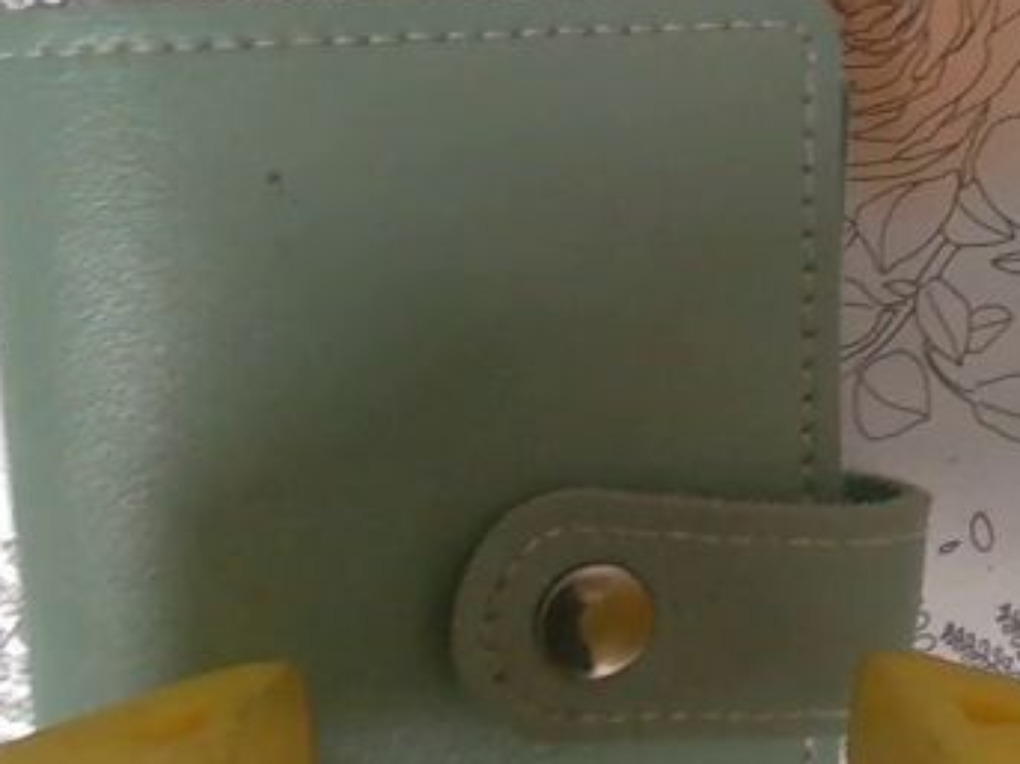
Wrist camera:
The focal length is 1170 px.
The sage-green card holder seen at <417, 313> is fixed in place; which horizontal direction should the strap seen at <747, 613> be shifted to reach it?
left

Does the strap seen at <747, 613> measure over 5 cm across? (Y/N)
N

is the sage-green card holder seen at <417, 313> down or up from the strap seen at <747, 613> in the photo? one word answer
up

